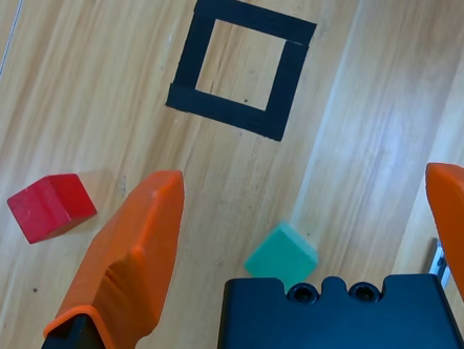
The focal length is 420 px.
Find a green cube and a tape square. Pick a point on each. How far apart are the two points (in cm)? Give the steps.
Green cube: pixel (281, 255), depth ≈ 30.2 cm
Tape square: pixel (240, 63), depth ≈ 34.6 cm
Gap in the image plane ≈ 15.4 cm
Depth gap = 34.6 - 30.2 = 4.4 cm
Total distance = √(gap in the image plane² + depth gap²) = √(15.4² + 4.4²) = 16.0 cm
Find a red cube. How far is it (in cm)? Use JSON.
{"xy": [50, 206], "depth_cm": 31.7}
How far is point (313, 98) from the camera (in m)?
0.342
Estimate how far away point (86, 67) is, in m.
0.357
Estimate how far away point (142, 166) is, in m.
0.353
